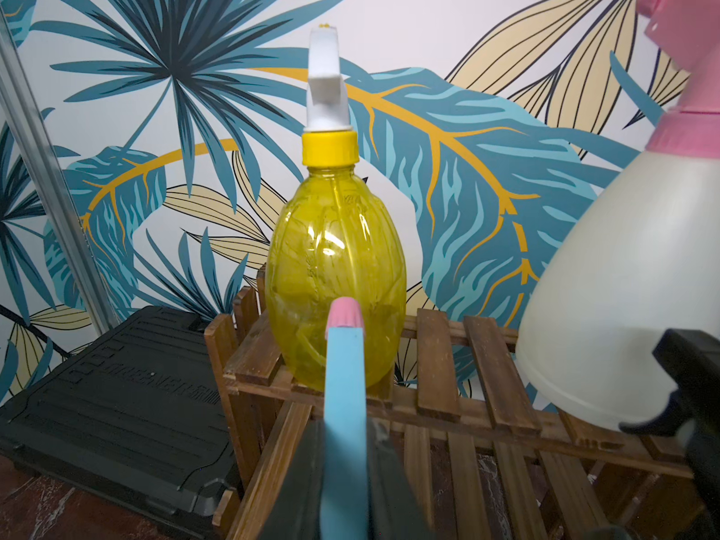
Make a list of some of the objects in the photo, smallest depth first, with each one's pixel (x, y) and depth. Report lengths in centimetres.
yellow spray bottle: [334, 239]; 15.6 cm
brown wooden rack: [560, 471]; 27.0 cm

